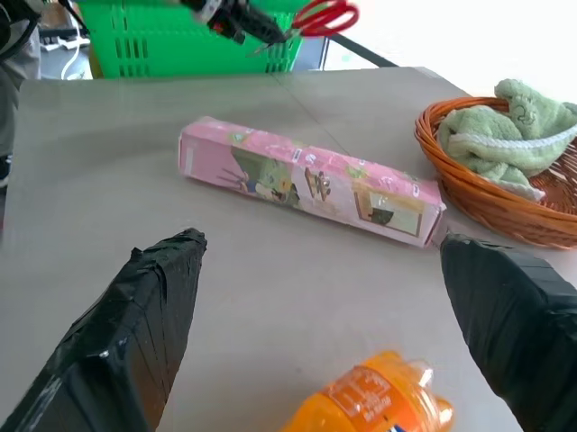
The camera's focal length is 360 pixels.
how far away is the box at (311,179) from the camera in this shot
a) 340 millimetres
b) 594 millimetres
a)
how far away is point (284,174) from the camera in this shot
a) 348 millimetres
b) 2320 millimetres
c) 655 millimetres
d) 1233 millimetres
a)
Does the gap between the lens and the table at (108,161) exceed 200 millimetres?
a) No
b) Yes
b)
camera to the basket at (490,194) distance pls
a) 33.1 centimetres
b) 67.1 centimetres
a)
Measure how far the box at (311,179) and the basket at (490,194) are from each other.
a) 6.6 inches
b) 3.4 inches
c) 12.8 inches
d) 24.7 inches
a)
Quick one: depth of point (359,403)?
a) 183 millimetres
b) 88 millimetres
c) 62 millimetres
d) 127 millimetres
a)
